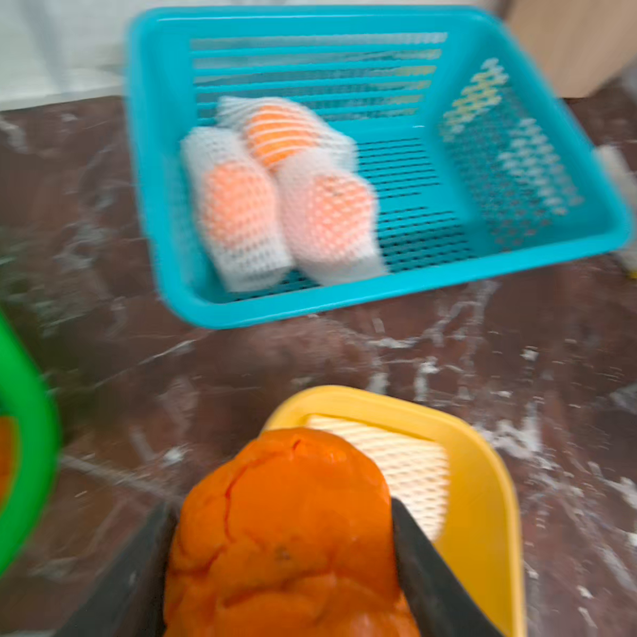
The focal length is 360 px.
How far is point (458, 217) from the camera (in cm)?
38.6
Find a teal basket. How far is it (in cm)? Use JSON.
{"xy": [499, 197], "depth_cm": 35.5}
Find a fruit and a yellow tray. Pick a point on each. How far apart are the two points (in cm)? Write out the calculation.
Fruit: at (283, 547), depth ≈ 7.4 cm
Yellow tray: at (478, 545), depth ≈ 22.9 cm
Offset in the image plane ≈ 15.7 cm
Depth offset = 22.9 − 7.4 = 15.5 cm
Distance = √(offset in the image plane² + depth offset²) = √(15.7² + 15.5²) = 22.1 cm
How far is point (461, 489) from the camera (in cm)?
24.4
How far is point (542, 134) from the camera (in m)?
0.313
